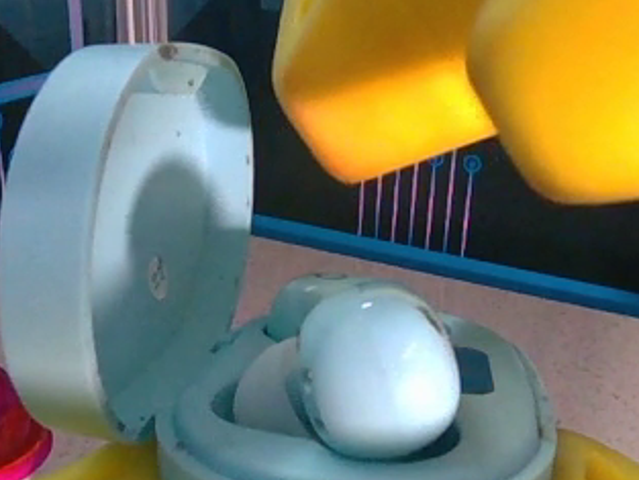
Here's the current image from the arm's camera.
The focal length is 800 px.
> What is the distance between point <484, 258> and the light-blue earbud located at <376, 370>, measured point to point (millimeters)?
It comes to 732 mm.
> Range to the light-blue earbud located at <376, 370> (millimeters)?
About 65 mm.
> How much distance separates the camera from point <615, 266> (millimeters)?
725 mm from the camera.
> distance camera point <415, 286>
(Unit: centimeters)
Looks like 71.2 cm.
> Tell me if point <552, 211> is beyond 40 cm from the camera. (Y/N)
Y
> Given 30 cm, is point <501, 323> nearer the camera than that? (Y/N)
N
